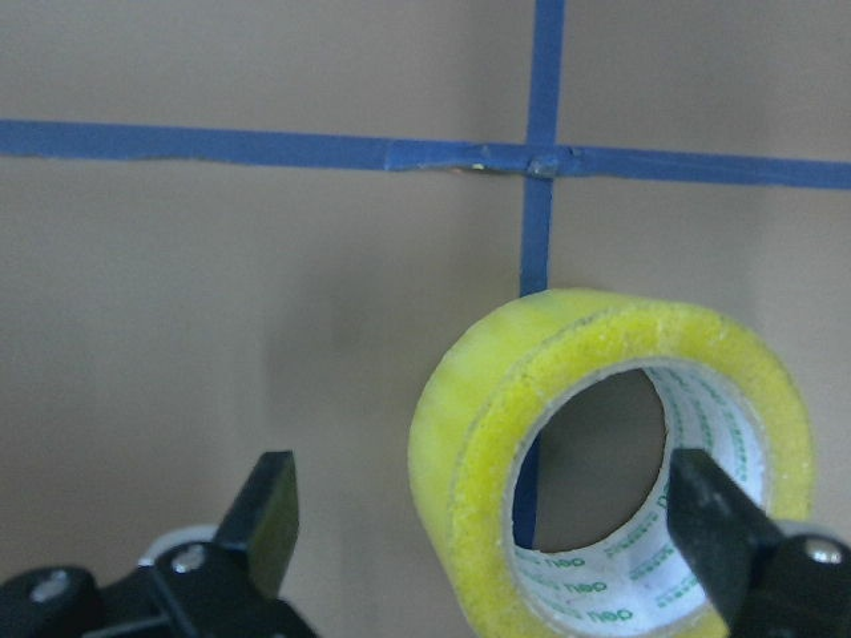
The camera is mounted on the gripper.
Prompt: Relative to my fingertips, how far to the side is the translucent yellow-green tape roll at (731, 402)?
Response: right 7.3 cm

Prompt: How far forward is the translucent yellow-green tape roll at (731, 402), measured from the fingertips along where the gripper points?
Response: 2.4 cm

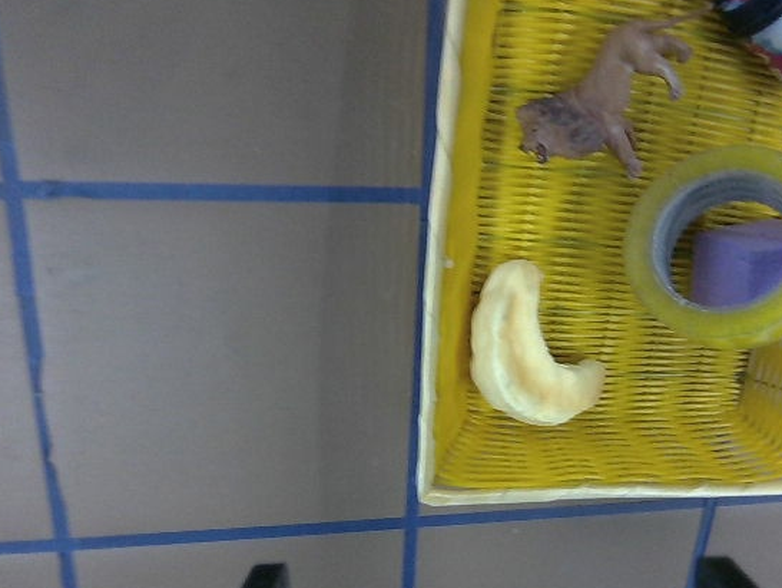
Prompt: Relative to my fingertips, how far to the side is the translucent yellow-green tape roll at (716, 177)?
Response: right 14.4 cm

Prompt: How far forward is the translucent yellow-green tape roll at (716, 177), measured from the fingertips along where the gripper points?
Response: 23.3 cm

